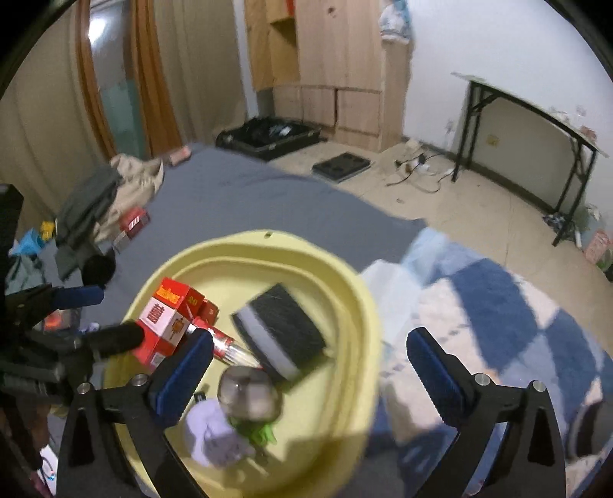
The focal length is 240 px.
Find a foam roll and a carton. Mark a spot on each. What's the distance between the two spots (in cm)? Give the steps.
Foam roll: at (282, 333), depth ≈ 15.7 cm
Carton: at (165, 320), depth ≈ 16.5 cm
Difference across the image ≈ 10.2 cm
Depth difference = 16.5 - 15.7 = 0.8 cm
Straight-line distance = sqrt(difference across the image^2 + depth difference^2) = sqrt(10.2^2 + 0.8^2) = 10.2 cm
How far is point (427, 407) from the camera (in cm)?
14.4
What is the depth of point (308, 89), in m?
1.434
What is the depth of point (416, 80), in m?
1.228
